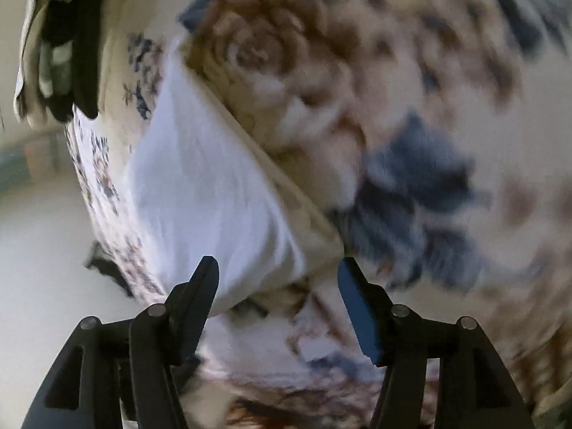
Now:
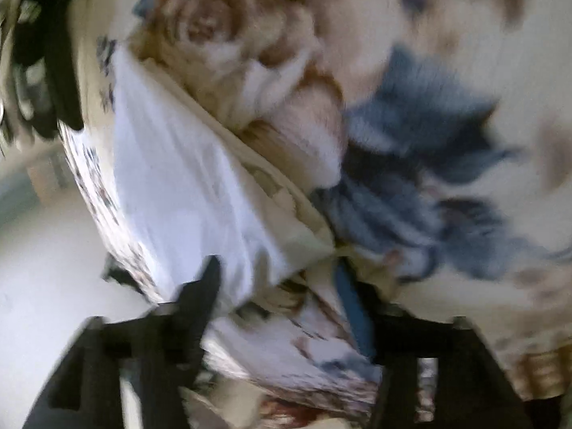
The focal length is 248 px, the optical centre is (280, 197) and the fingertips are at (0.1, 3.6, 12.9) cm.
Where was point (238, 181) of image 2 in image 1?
[266, 193]
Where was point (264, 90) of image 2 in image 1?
[301, 125]
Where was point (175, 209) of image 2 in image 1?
[198, 210]
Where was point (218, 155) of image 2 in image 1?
[249, 168]
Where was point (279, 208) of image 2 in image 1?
[299, 220]
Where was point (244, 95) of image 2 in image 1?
[283, 125]
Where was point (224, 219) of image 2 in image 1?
[245, 224]
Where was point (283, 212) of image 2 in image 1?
[302, 224]
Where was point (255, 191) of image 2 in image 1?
[280, 204]
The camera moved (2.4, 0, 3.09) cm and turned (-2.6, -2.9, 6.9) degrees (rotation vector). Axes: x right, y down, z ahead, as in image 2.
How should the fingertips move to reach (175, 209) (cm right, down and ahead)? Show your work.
In image 1: (198, 210)
Lens distortion: too large to triangulate
Estimated depth ≈ 19.1 cm
Right of the camera ≈ -8.6 cm
Down from the camera ≈ 1.0 cm
Offset = (right, down, depth) - fingertips = (-8.6, 1.0, 19.1) - (0.1, 3.6, 12.9) = (-8.7, -2.6, 6.2) cm
Between the fingers? no
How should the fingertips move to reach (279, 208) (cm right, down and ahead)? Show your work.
In image 1: (299, 220)
Lens distortion: small
With the camera's turn undone = (299, 220) rotated by (2.6, 2.9, -6.9) degrees = (314, 206)
Shift in x = 314 - 279 = 35 px
Pixels from centre = 314 - 280 = 34 px
Depth = (focal length × move right - pixels from centre × move ahead) / shift = (248 × 2.4 - 34 × 3.09) / 35 = (595.2 - 105.06) / 35 = 490.14 / 35 = 14.0 cm
Right of the camera = (x - centre x) × depth / focal length = (279 - 280) × 14.0 / 248 = -0.1 cm
Down from the camera = (y - centre y) × depth / focal length = (208 - 197) × 14.0 / 248 = 0.6 cm
Offset = (right, down, depth) - fingertips = (-0.1, 0.6, 14.0) - (0.1, 3.6, 12.9) = (-0.2, -3.0, 1.1) cm
Between the fingers? no
